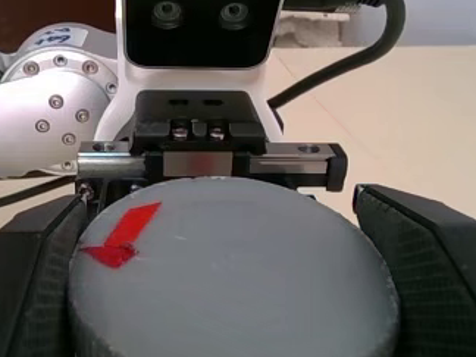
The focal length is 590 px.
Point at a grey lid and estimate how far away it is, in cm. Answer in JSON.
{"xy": [243, 334], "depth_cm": 7.4}
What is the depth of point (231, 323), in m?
0.07
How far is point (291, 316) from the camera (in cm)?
7.6
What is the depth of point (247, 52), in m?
0.17
